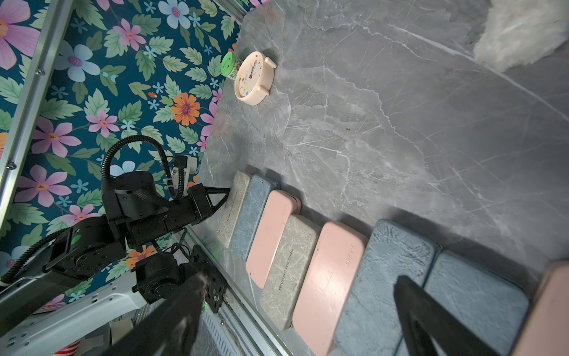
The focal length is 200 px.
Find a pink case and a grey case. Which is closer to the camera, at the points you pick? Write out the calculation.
Pink case: pixel (340, 246), depth ≈ 27.3 cm
Grey case: pixel (291, 261), depth ≈ 32.0 cm
Comparison: 27.3 < 32.0
Closer to the camera: pink case
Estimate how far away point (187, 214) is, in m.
0.407
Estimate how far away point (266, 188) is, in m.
0.395
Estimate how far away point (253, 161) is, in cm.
49.8
